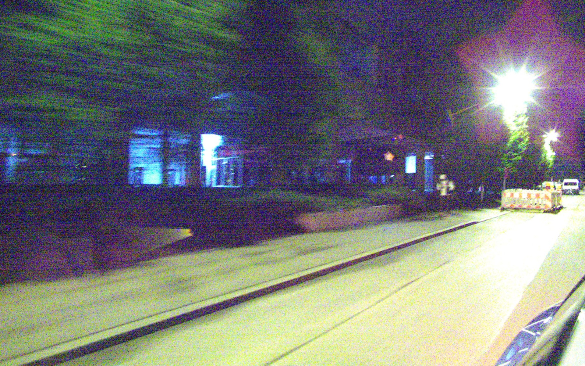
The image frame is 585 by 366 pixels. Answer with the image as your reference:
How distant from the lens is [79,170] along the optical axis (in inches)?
201

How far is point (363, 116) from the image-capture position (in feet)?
64.5

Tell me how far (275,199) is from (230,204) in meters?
1.41

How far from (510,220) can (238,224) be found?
1190cm

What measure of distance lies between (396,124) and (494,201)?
30.8 feet

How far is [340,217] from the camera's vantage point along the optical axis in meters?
9.71

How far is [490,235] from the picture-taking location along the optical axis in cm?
901

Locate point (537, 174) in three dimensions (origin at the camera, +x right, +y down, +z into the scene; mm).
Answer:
(31097, -646, 37852)

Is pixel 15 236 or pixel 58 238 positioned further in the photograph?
pixel 58 238

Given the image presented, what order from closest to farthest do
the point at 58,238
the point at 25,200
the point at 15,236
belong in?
the point at 15,236 < the point at 58,238 < the point at 25,200

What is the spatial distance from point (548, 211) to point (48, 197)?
849 inches

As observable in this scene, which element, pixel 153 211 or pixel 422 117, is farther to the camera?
pixel 422 117

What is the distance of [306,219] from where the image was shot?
885cm

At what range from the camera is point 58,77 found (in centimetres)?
427

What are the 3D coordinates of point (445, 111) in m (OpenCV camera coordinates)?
(12.05, -4.99, 23.17)

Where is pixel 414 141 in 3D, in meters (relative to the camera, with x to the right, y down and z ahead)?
(12.17, -3.57, 29.32)

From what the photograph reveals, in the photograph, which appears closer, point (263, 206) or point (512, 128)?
point (263, 206)

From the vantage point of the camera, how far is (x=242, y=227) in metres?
7.69

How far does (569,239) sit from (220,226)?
9341 mm

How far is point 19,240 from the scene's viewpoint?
190 inches

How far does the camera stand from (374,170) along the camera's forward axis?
16913 mm

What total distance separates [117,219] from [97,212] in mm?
425

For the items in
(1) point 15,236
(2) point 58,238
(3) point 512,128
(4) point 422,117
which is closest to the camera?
(1) point 15,236
